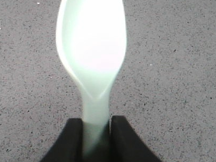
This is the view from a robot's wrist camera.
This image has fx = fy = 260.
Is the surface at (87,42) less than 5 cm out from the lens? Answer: No.
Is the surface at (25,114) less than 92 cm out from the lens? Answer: Yes.
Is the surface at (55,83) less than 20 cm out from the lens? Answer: No.
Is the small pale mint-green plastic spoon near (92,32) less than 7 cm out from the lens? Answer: No.
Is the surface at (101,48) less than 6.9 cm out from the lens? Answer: No.
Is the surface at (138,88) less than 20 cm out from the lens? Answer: No.
